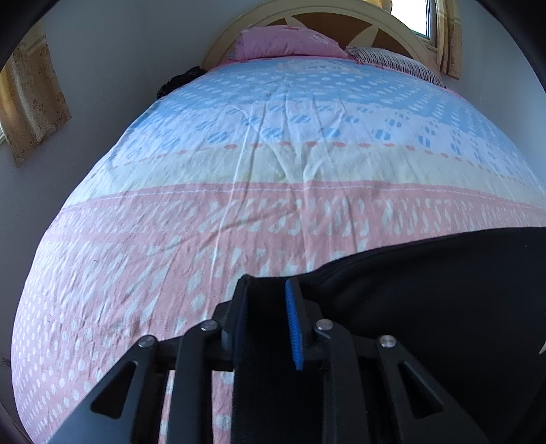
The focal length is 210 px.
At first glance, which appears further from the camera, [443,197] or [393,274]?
[443,197]

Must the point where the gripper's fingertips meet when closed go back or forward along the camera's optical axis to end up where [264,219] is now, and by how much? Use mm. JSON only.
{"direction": "forward", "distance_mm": 28}

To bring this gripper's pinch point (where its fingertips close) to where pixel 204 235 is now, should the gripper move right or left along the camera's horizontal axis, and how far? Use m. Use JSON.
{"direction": "left", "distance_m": 0.047}

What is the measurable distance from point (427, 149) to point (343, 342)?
0.928 feet

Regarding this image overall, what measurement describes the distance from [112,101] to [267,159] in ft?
4.673

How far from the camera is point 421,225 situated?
5.53 inches

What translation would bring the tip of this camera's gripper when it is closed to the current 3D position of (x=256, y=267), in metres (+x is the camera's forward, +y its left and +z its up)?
(0.004, 0.006, 0.012)

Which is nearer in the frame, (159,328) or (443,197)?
(159,328)

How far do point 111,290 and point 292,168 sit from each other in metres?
0.195

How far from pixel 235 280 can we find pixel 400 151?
0.235m

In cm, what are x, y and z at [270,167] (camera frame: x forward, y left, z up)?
(19.6, -0.3, 6.3)

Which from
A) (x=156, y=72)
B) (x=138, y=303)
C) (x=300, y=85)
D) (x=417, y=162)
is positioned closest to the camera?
(x=138, y=303)

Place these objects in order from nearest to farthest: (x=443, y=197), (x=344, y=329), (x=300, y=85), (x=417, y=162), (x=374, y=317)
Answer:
(x=344, y=329)
(x=374, y=317)
(x=443, y=197)
(x=417, y=162)
(x=300, y=85)

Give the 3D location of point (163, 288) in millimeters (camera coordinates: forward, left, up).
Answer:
(128, 71, -39)

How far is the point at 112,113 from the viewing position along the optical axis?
899 millimetres

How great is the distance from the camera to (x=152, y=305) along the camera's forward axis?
121 mm

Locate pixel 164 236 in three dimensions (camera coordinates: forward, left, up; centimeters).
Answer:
(15.5, 8.3, -0.3)

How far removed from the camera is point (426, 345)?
7.6 cm

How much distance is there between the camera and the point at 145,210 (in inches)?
6.98

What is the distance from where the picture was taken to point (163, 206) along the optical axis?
0.582 ft

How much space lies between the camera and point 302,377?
81 mm

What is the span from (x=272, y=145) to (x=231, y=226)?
0.120 m

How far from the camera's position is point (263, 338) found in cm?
9.1

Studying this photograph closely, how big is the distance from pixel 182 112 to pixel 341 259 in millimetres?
398

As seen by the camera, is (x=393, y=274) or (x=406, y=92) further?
(x=406, y=92)

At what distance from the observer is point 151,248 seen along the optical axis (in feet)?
0.491

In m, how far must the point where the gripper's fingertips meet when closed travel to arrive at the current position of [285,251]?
0.027
